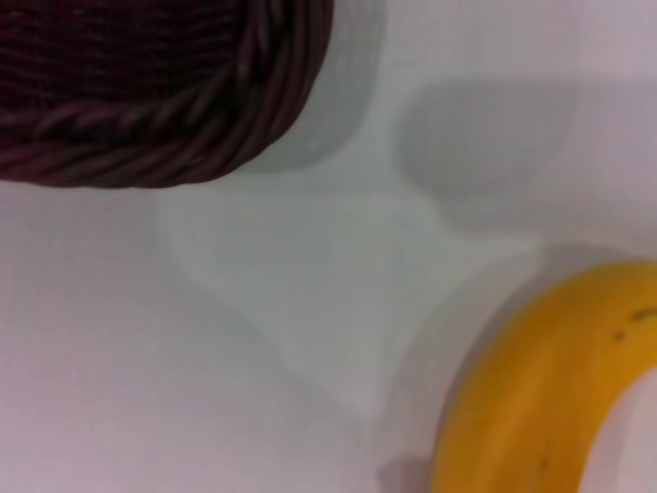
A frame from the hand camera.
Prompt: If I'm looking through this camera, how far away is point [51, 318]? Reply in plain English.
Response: From where the picture was taken, point [51, 318] is about 25.2 cm away.

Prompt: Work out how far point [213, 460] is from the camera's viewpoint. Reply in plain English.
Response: From where the picture was taken, point [213, 460] is about 25.2 cm away.

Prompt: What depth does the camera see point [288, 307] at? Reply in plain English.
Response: The z-distance from the camera to point [288, 307] is 25.3 cm.

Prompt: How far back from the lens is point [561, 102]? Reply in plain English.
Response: Point [561, 102] is at a depth of 25.5 cm.

